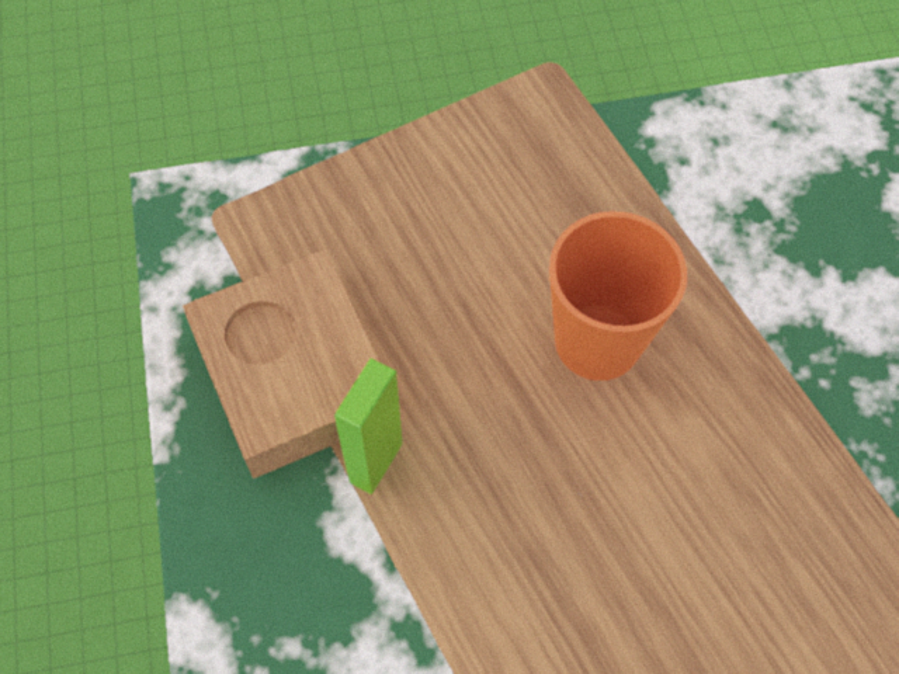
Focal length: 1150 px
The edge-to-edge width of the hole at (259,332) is 1.5 inches.
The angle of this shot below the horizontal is 64 deg.
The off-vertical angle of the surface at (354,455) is 0 deg.
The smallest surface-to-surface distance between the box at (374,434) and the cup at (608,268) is 3.5 inches.
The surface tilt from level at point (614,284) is 83 deg.
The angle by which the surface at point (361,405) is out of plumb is 89 deg.
